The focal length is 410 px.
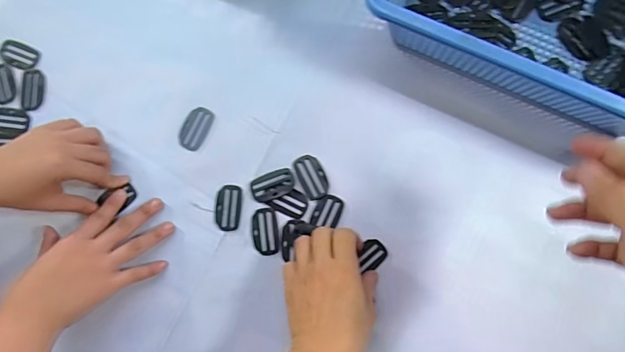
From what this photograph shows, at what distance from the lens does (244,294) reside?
1.348 feet

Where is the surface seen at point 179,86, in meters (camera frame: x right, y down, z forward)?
(-0.144, -0.097, 0.446)

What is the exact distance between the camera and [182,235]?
0.427 meters

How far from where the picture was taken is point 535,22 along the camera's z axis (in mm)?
421

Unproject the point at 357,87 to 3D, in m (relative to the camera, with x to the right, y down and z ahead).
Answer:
(0.046, -0.090, 0.424)

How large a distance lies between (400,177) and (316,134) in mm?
95

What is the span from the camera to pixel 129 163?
44.0cm

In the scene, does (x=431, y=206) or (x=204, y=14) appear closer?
(x=431, y=206)

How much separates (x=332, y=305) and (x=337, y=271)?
29 millimetres

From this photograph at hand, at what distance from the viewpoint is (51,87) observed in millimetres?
461

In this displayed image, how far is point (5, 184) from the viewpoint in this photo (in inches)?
14.60

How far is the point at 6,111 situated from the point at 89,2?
153mm

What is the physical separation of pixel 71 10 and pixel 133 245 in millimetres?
281

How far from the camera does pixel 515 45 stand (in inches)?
16.62

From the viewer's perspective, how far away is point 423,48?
0.422m

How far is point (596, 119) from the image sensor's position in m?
0.392

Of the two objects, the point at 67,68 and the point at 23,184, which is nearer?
the point at 23,184

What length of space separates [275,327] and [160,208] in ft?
0.556

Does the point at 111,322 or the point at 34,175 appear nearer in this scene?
the point at 34,175

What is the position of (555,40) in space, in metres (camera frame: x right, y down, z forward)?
(0.245, -0.137, 0.416)

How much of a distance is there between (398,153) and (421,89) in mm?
72
